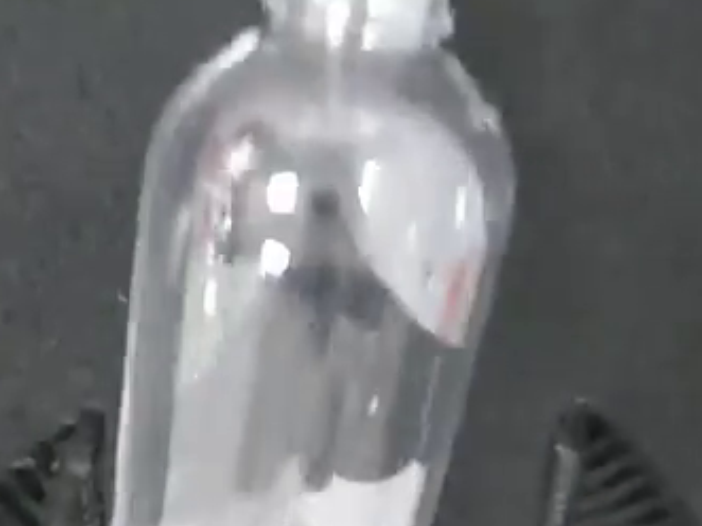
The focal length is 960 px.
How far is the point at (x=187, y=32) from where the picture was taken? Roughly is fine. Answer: 0.12m
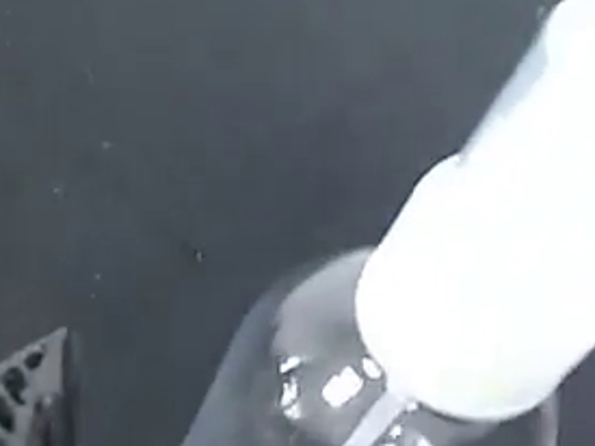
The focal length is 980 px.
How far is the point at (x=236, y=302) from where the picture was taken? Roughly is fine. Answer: 0.22m
